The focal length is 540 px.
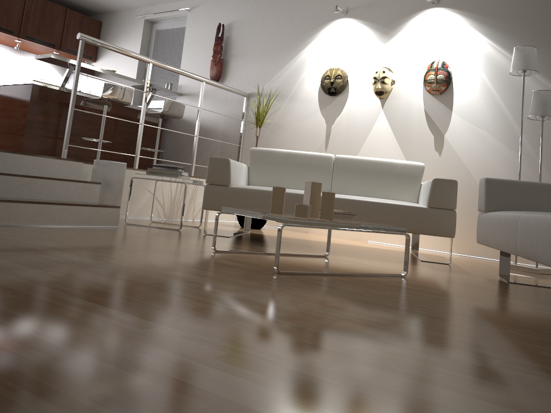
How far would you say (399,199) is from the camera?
431 centimetres

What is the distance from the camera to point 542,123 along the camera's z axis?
390 centimetres

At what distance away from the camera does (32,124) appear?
5.34 m

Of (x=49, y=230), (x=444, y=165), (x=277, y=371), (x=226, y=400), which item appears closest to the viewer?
(x=226, y=400)

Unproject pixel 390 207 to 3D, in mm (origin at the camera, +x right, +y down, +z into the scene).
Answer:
(787, 4, 3734)

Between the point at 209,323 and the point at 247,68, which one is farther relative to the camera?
the point at 247,68

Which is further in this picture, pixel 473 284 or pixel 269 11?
pixel 269 11

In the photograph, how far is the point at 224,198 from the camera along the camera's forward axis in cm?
392

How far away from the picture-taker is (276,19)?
598cm

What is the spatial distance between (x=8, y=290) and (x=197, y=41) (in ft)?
18.5

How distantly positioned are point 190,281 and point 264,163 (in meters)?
2.59

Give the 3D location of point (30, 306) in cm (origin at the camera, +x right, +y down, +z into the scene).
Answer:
(-61, 25, 139)

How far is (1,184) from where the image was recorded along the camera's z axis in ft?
11.0

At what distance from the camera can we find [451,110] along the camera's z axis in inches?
191

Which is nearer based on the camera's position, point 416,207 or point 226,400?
point 226,400

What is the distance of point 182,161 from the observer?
21.9 ft

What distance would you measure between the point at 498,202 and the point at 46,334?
2.63m

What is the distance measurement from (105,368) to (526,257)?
1874mm

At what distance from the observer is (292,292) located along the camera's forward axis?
6.61 ft

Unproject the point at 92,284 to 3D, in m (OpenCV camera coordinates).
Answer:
(-0.58, 0.24, 1.76)

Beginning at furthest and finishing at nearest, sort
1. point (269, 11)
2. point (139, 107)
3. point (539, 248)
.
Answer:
point (139, 107), point (269, 11), point (539, 248)

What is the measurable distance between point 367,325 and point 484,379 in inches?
17.3

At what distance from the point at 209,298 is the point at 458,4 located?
4.23 m
